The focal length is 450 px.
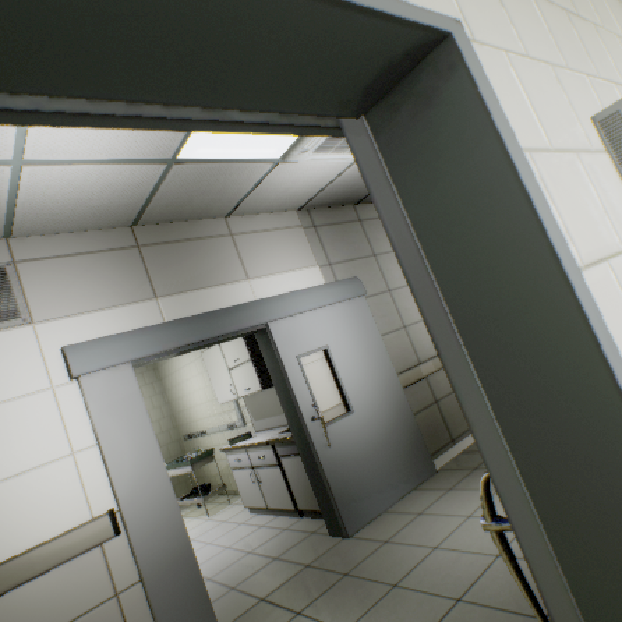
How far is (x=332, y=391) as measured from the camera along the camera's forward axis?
464cm

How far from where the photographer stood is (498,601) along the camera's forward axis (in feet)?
8.58

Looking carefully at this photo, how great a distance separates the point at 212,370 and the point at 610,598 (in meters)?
5.61

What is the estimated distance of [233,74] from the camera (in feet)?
2.34

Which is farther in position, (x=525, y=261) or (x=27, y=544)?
(x=27, y=544)

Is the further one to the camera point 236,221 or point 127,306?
point 236,221

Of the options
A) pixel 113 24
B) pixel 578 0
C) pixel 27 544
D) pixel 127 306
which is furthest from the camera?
pixel 127 306

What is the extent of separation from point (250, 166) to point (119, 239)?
1290mm

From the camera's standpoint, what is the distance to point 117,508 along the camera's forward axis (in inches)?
120

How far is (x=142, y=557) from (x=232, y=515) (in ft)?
11.1

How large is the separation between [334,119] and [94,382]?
2830mm

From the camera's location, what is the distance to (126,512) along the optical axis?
9.85 feet

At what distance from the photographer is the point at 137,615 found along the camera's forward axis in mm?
2918

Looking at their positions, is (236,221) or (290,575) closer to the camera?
(290,575)

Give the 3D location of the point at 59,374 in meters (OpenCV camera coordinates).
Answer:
(-1.86, 0.47, 3.09)

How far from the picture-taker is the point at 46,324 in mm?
3145

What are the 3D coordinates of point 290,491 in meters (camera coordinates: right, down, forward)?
(-0.26, 2.09, 5.12)

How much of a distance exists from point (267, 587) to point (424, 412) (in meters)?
2.67

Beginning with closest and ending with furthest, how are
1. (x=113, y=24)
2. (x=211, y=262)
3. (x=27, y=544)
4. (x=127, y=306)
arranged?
(x=113, y=24) → (x=27, y=544) → (x=127, y=306) → (x=211, y=262)

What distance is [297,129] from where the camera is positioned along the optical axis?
1013 millimetres

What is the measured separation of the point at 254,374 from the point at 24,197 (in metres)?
3.27

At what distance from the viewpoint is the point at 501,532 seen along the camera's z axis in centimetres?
110

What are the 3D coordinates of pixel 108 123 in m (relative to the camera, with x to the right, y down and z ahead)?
(-0.35, -0.32, 0.73)
